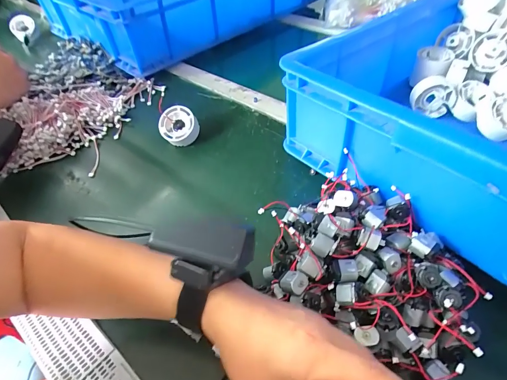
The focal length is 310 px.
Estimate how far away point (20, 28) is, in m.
0.744
